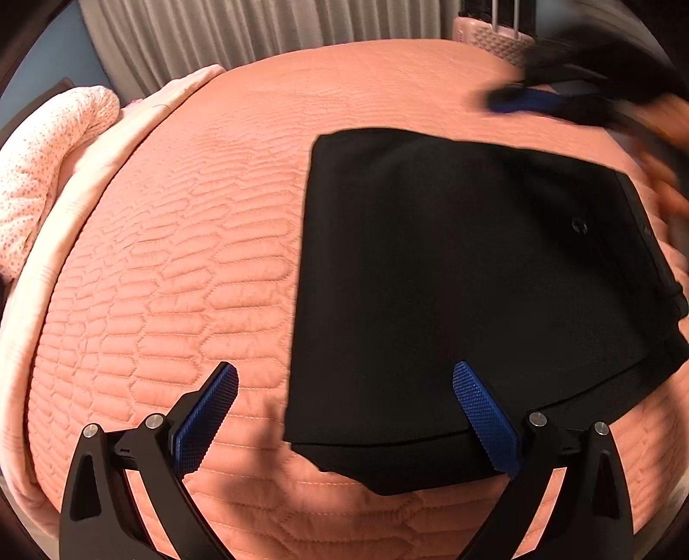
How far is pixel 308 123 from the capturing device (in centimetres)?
31.3

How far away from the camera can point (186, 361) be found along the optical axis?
0.151 m

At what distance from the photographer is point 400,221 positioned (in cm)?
17.3

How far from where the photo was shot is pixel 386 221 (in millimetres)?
175

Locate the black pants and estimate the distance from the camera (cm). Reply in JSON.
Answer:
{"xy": [465, 293], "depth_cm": 14.5}

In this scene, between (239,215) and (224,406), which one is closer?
(224,406)

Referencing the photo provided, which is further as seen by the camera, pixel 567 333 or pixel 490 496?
pixel 567 333

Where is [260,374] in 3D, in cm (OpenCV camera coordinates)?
(-4.7, 4.8, 14.2)

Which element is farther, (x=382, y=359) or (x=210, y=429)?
(x=382, y=359)

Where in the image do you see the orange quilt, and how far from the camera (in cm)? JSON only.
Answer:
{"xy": [172, 280], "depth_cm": 19.0}

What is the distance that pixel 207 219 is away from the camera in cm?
22.0

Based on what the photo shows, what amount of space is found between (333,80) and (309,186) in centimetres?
42.6

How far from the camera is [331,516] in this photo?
0.098 metres

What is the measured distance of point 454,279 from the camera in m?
0.150

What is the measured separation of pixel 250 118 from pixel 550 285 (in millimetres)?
464

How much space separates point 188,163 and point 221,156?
2.45 inches

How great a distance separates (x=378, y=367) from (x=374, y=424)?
0.094 feet

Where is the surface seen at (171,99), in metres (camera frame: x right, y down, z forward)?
(-0.529, -0.584, 0.536)

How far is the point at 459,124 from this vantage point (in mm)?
289
